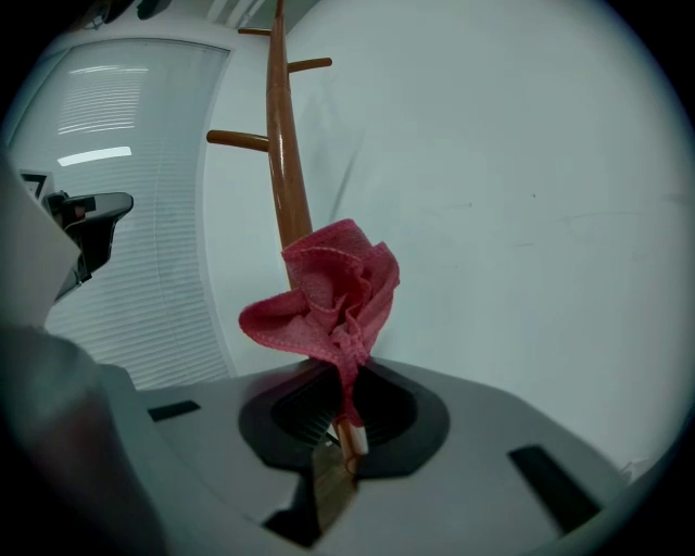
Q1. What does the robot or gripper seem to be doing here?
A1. It seems to be handling a cloth near a wooden coat rack, perhaps to hang it up or take it down.

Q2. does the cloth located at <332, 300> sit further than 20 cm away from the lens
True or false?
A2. false

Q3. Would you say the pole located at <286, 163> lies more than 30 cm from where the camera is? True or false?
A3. false

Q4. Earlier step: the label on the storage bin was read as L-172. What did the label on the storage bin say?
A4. The storage bin's label said L-172.

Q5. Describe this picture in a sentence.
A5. A wide-angle view shows a bunched-up pink cloth at the gripper, with a brown wooden rack, a pale wall and window blinds behind it.

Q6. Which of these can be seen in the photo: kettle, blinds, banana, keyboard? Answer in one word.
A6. Blinds

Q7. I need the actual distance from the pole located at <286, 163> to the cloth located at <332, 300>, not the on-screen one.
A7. Just about 13.8 cm.

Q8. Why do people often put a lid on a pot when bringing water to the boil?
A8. A lid keeps the heat in, so the water boils sooner.

